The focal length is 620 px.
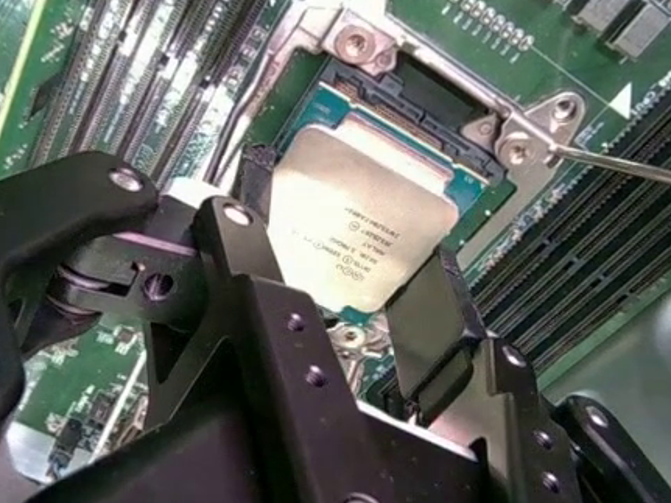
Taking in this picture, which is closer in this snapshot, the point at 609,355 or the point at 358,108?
the point at 358,108

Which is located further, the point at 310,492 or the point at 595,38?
the point at 595,38

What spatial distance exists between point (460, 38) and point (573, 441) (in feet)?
0.289

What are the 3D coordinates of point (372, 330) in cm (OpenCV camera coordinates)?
(1.1, 2.4, 18.4)

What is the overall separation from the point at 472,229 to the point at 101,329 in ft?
0.383

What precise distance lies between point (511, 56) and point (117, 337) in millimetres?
139

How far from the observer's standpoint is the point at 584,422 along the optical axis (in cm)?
11.5

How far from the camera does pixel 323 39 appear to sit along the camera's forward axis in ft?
0.456

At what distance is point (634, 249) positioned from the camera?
0.169 meters

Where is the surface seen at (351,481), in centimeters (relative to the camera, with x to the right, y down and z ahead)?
(0.2, 2.5, 6.6)

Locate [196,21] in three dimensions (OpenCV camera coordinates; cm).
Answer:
(-3.1, -5.1, 13.6)

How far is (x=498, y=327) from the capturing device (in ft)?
0.607

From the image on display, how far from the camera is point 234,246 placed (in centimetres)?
10.1

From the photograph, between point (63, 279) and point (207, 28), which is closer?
point (63, 279)

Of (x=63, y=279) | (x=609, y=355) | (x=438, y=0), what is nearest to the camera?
(x=63, y=279)

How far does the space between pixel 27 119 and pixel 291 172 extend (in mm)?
59

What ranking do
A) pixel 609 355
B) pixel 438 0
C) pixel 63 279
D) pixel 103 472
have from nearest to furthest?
pixel 103 472, pixel 63 279, pixel 438 0, pixel 609 355

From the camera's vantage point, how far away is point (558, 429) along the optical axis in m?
0.103

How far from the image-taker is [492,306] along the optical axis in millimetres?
181

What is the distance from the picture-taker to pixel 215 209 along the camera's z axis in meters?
0.109

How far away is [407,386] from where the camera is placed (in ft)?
0.451

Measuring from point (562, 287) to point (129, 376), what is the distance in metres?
0.138
